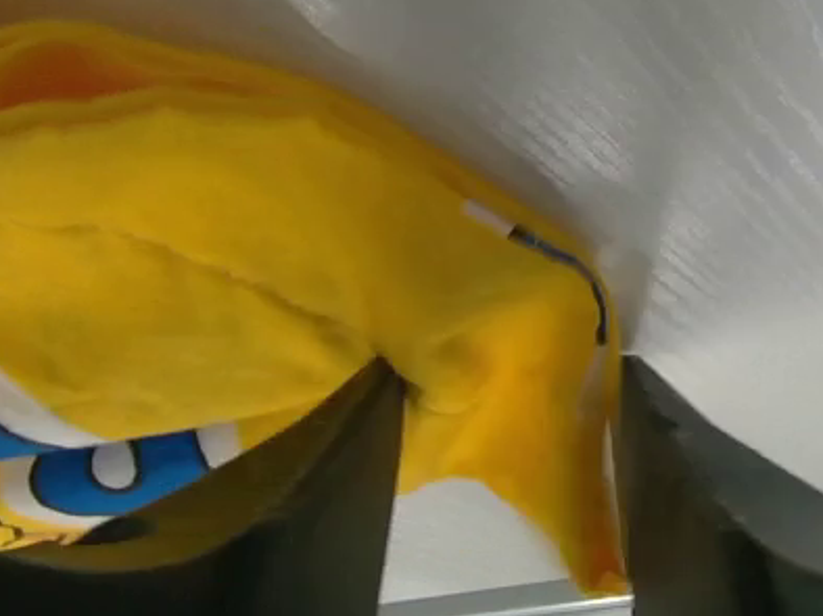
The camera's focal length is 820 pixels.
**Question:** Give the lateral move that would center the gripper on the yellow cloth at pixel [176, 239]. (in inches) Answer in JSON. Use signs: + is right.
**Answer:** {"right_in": -1.6}

